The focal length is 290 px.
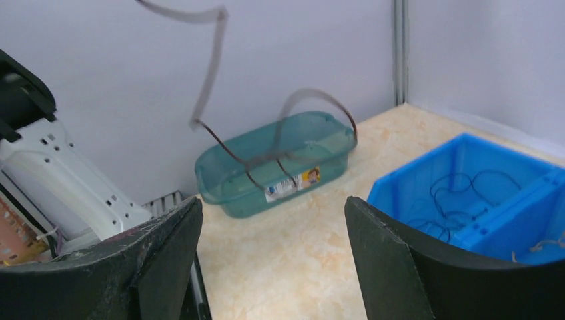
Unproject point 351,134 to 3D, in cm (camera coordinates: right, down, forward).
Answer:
(15.4, -6.2, 64.6)

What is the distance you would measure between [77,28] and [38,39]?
0.07m

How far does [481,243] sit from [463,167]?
220 millimetres

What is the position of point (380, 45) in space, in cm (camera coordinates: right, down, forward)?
(27.8, -33.2, 81.8)

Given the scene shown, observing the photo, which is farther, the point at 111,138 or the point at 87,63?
the point at 111,138

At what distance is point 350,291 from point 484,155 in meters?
0.32

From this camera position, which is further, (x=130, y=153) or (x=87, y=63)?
(x=130, y=153)

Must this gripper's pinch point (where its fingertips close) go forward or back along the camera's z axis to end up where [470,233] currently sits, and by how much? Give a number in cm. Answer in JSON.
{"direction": "forward", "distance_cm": 19.4}

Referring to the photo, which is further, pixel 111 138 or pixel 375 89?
pixel 375 89

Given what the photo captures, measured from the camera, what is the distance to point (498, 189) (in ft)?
1.56

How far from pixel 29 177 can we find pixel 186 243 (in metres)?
0.70

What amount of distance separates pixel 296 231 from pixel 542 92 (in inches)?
22.20

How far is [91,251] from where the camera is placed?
0.08m

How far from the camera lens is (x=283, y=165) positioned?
2.479ft

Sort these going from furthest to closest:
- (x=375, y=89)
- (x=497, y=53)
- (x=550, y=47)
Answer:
(x=375, y=89), (x=497, y=53), (x=550, y=47)

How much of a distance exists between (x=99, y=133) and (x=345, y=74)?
2.096 ft

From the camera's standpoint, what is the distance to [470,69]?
26.90 inches

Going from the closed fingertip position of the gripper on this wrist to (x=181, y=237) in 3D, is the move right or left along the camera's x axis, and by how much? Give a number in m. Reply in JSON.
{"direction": "left", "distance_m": 0.037}

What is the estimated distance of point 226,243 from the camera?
0.58 meters

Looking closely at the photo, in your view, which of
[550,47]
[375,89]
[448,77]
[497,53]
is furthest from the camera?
[375,89]

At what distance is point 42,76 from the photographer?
0.56m

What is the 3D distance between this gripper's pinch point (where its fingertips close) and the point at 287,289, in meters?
0.36

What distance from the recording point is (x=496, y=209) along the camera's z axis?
0.36m

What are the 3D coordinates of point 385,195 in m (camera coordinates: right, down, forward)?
(0.166, 0.053, 0.466)

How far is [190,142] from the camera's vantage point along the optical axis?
0.73m

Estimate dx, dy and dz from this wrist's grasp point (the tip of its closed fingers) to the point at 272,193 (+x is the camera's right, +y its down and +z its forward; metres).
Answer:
(-0.018, 0.043, 0.444)

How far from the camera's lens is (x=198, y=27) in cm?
62.3
